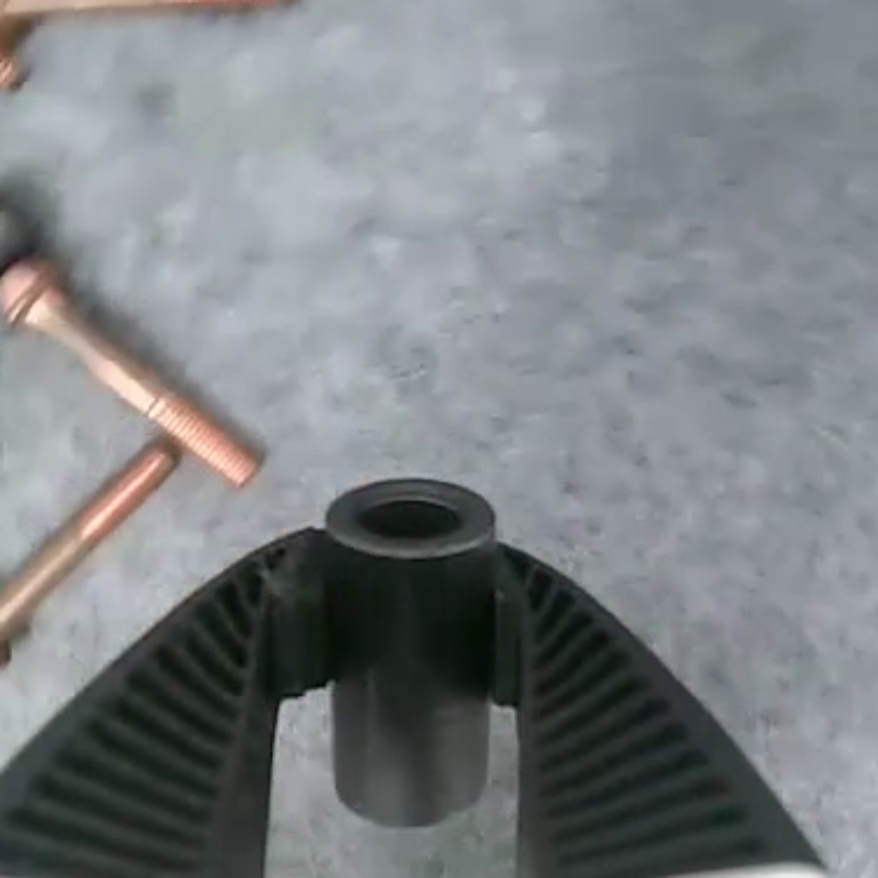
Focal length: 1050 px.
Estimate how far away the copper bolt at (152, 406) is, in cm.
24.7
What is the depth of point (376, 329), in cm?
26.4
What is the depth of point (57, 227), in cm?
26.0
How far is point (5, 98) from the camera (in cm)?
25.6
